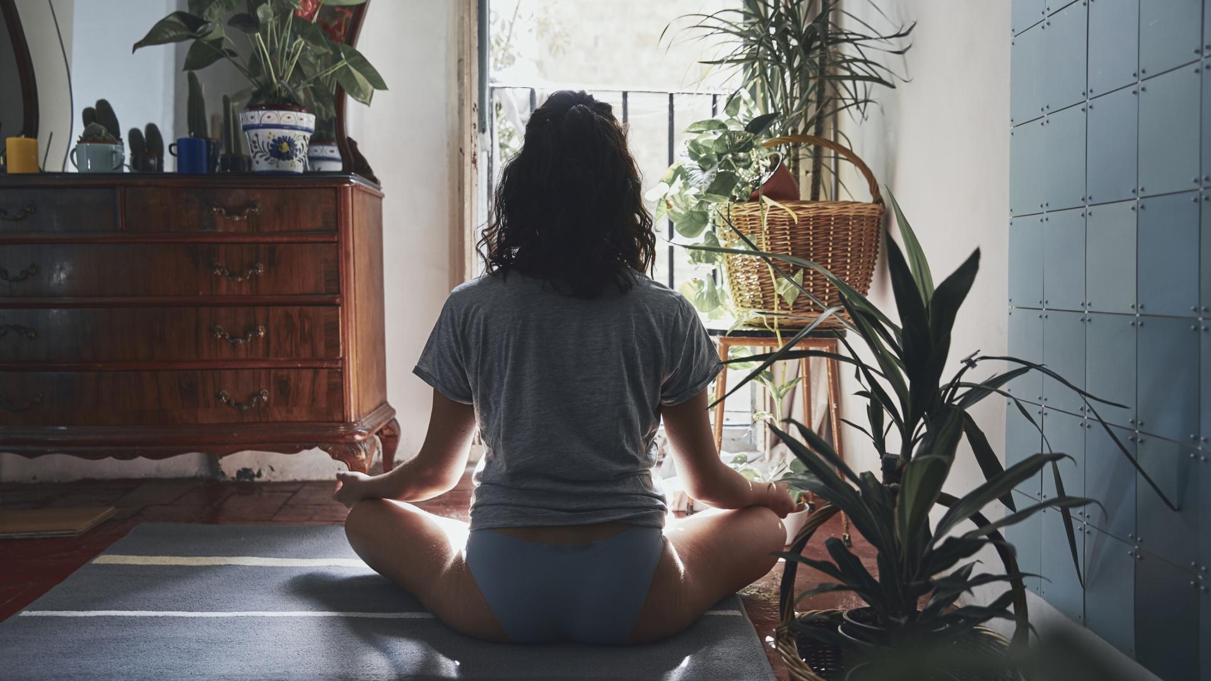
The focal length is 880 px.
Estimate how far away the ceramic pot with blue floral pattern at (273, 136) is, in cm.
251.6
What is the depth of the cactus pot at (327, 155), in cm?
280.3
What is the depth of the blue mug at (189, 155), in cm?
257.0
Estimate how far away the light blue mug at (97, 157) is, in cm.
254.9
